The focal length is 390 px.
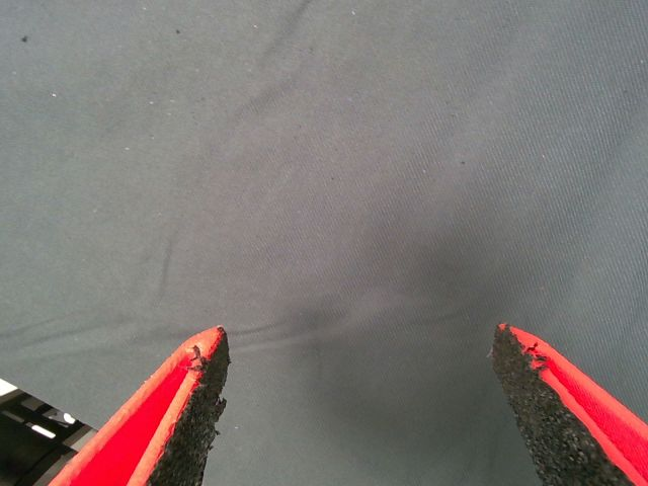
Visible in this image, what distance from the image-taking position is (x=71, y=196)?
16.4 cm

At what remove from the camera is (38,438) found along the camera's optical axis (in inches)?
18.11

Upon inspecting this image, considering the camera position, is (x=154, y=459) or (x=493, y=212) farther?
(x=493, y=212)

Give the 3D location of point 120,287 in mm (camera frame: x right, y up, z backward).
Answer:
(-91, -16, -171)

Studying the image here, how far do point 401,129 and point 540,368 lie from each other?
0.327ft

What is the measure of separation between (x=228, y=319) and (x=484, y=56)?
14.5 centimetres

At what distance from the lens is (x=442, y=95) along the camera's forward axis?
0.473 feet

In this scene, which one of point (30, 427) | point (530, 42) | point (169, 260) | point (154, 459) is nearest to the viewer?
point (154, 459)

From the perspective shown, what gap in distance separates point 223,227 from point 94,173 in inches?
2.30

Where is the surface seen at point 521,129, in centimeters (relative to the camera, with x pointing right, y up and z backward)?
(7.3, 4.5, -14.4)

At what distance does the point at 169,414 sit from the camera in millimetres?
69

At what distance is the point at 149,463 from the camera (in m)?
0.06

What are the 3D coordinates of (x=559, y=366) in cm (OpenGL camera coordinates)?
(4.6, -2.3, -7.6)

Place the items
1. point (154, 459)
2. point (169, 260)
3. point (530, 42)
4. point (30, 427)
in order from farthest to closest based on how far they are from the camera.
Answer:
point (30, 427) > point (169, 260) > point (530, 42) > point (154, 459)

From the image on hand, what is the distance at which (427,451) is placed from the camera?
0.573 ft

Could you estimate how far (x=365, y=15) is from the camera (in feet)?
0.46

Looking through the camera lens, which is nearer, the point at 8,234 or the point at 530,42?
the point at 530,42

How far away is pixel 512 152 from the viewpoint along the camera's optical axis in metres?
0.15

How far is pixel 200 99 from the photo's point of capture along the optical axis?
0.15m

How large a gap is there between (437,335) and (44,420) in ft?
1.98

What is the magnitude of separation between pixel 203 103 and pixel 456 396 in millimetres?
160

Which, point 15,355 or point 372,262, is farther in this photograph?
point 15,355

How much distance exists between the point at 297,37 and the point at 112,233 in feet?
0.36
